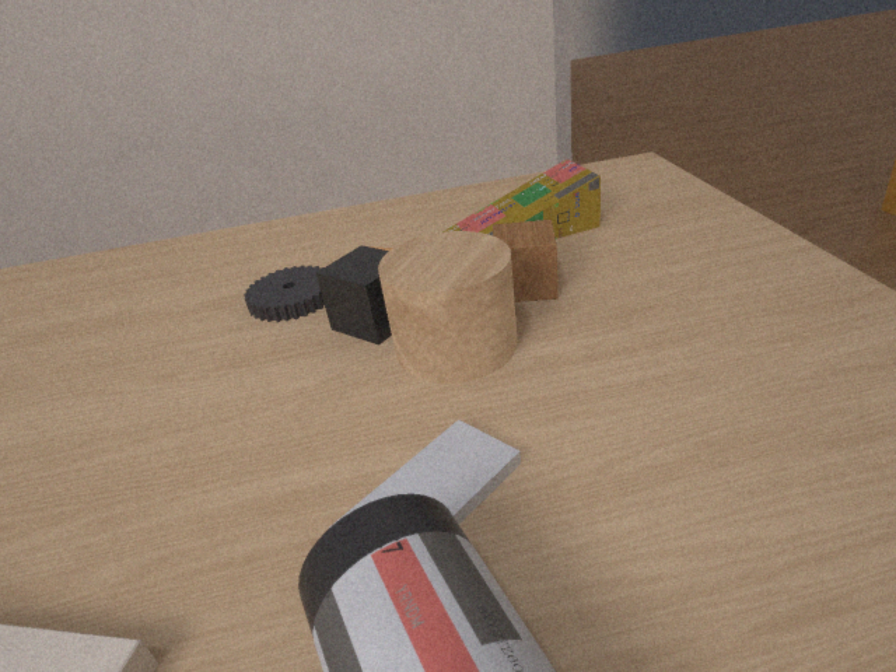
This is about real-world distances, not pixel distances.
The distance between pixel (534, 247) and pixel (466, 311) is 7 cm.
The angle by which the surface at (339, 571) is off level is 31 degrees.
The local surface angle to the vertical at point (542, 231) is 90 degrees.
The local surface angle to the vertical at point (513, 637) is 46 degrees.
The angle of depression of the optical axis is 33 degrees.
